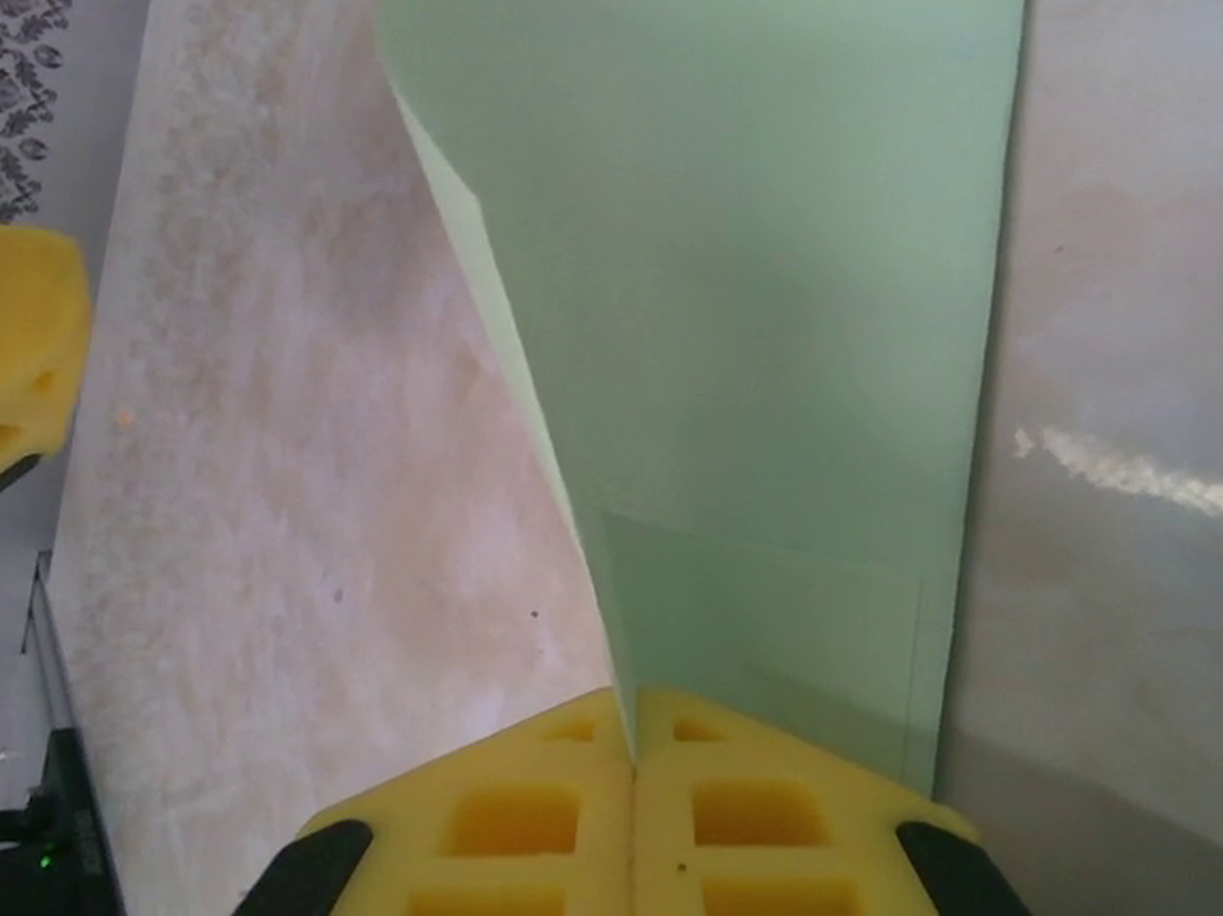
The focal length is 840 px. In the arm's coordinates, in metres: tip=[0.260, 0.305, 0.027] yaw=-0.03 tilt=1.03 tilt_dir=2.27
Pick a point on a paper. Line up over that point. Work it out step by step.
Paper: pixel (742, 214)
Going straight down, the gripper lands at: (752, 717)
Error right in the picture ≈ 0.002 m
Error up in the picture ≈ 0.068 m
Picture right, in the arm's axes = (cos(yaw), sin(yaw)) = (cos(-0.03), sin(-0.03)) = (1.000, -0.030)
Picture up, in the arm's axes = (-sin(yaw), cos(yaw)) = (0.030, 1.000)
Move = error right × picture right + error up × picture up = 0.002 × (1.000, -0.030) + 0.068 × (0.030, 1.000) = (0.004, 0.068) m
New position = tip + move = (0.260, 0.305) + (0.004, 0.068) = (0.264, 0.373) m
Length of the move = √(0.004² + 0.068²) = 0.068 m
Lined up already (within 0.02 m)? 0.068 ≥ 0.02, so no
